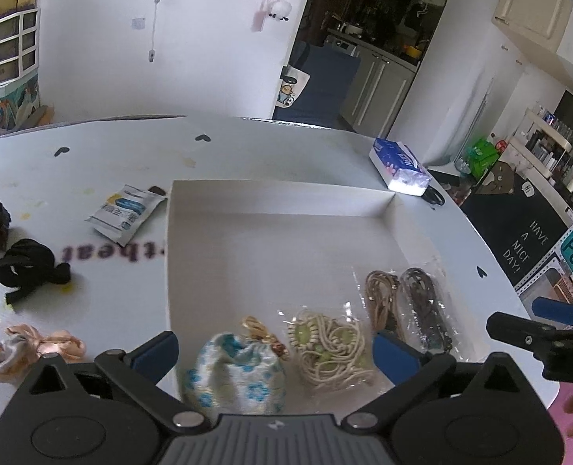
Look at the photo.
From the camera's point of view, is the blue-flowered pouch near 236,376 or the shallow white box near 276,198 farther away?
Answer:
shallow white box
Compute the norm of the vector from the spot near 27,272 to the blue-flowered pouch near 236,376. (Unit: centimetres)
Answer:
23.1
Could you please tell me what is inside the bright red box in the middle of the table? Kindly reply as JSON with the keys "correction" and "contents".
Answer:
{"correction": "The box in the middle of the table is white, not bright red.", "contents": ["a blue-and-cream floral pouch", "clear bags holding bundled cords"]}
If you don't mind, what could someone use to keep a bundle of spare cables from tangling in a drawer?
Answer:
A twist tie or Velcro strap.
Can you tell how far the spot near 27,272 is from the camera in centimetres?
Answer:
20.4
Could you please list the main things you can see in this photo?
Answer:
I can see a white table, a shallow white box, a patterned pouch, bagged cords, a small packet, a blue-and-white box, some dark and pinkish fabric items, cabinets in the background and black gripper parts with blue pads.
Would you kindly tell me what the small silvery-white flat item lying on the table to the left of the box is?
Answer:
It looks like a small sealed packet with some printing on it.
